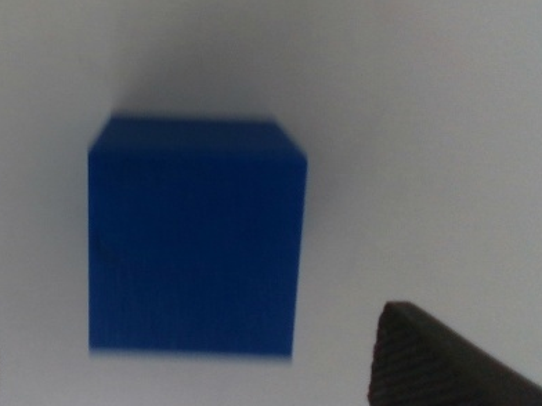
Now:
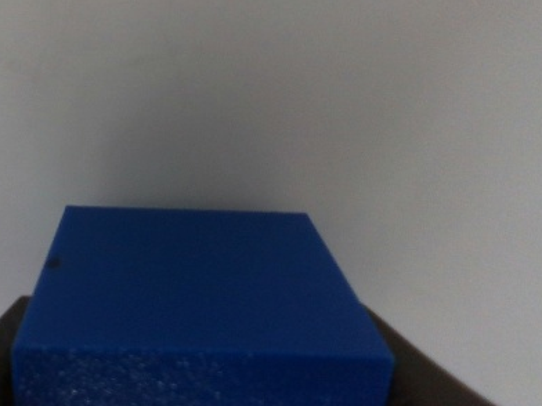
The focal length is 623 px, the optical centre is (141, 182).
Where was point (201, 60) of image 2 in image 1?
[228, 80]
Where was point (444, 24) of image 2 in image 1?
[410, 60]
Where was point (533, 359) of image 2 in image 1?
[493, 334]
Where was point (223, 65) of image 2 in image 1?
[245, 84]
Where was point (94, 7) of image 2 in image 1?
[153, 39]
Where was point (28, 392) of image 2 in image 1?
on the gripper
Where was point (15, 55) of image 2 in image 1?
[93, 72]
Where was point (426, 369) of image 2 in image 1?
on the gripper
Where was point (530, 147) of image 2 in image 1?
[481, 156]
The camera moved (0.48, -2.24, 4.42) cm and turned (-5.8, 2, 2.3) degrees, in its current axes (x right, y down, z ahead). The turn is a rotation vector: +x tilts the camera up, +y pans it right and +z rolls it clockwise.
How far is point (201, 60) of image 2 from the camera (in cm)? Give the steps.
In image 1: (228, 80)
Lens distortion: small
Corrected for the turn = (228, 80) rotated by (5.8, -2, -2.3) degrees = (202, 11)
Shift in y = 11 - 60 = -49 px
Pixels from centre = 11 - 182 = -171 px
Depth = (focal length × move down - pixels from centre × move ahead) / shift = (623 × (-2.24) - (-171) × 4.42) / (-49) = (-1395.52 - (-755.82)) / (-49) = -639.7 / (-49) = 13.1 cm
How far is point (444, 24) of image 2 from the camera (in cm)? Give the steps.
In image 1: (410, 60)
Lens distortion: small
Corrected for the turn = (410, 60) rotated by (5.8, -2, -2.3) degrees = (385, -15)
Shift in x = 385 - 444 = -59 px
Pixels from centre = 385 - 141 = 244 px
Depth = (focal length × move right - pixels from centre × move ahead) / shift = (623 × 0.48 - 244 × 4.42) / (-59) = (299.04 - 1078.48) / (-59) = -779.44 / (-59) = 13.2 cm
